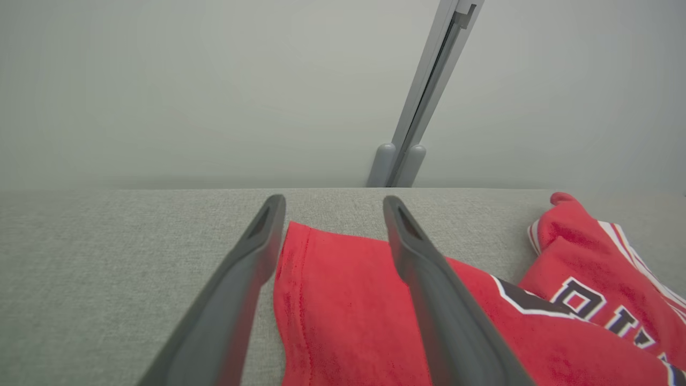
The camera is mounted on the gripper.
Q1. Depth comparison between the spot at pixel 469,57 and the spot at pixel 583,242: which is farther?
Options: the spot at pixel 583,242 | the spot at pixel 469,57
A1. the spot at pixel 469,57

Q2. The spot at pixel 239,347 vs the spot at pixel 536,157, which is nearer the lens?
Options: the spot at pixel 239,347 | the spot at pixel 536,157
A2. the spot at pixel 239,347

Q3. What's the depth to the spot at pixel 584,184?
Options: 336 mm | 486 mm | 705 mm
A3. 705 mm

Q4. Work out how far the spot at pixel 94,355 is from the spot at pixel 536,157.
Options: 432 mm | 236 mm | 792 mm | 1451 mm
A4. 792 mm

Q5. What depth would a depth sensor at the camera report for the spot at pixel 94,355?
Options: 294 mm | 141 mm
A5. 141 mm

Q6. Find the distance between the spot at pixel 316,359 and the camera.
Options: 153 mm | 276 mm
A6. 153 mm

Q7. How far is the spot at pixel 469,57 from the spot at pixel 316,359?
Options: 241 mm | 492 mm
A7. 492 mm

